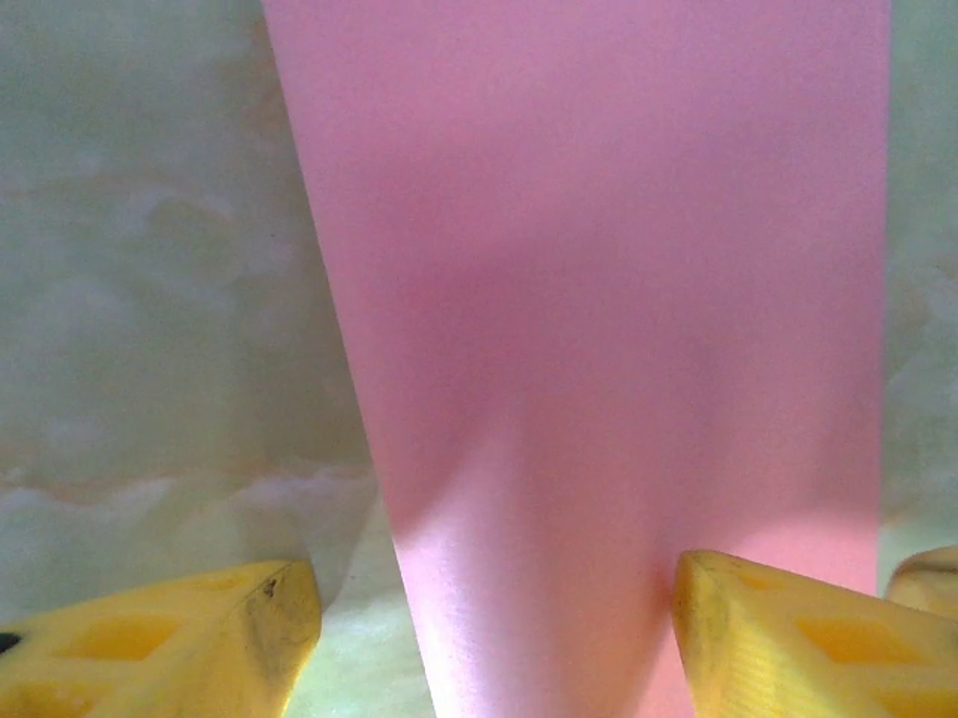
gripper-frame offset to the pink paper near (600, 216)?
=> Right: 1.6 cm, up: 4.9 cm and forward: 1.5 cm
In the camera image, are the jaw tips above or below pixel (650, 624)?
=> Above
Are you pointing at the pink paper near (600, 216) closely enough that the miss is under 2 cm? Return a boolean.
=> False
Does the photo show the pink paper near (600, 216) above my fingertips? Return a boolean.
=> True
